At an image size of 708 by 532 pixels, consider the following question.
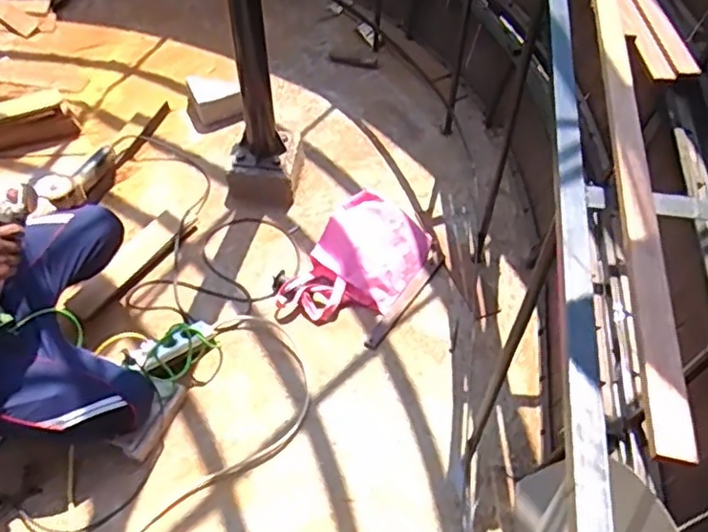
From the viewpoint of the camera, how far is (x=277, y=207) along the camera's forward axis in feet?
6.204

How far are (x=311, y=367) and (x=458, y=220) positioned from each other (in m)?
0.653

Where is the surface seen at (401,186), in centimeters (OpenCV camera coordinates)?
(15.3, -25.6, 200.6)

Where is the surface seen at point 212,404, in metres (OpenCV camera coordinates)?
(-0.335, 0.327, 1.485)

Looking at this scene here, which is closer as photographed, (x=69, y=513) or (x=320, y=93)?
(x=69, y=513)

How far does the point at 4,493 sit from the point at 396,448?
0.863m

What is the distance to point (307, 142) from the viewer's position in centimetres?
205.8

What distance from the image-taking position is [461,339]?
5.264 ft

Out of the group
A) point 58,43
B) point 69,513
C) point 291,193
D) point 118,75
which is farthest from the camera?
point 58,43

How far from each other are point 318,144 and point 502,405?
1.057m

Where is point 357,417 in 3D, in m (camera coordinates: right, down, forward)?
(0.009, 0.357, 1.474)

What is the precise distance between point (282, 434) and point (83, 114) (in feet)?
4.453

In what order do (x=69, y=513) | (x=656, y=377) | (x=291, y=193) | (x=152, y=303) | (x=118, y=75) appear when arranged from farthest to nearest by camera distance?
(x=118, y=75) → (x=291, y=193) → (x=152, y=303) → (x=69, y=513) → (x=656, y=377)

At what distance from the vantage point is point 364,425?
1.460 m

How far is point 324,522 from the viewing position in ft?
4.265

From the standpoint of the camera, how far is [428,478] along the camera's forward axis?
1.426 m

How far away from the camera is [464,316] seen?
1.662 meters

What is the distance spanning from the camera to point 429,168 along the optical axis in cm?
205.8

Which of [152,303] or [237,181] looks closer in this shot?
[152,303]

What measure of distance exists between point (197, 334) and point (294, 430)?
1.087ft

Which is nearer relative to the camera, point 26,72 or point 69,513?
point 69,513

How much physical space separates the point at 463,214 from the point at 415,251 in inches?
9.99

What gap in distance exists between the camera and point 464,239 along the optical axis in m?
1.821
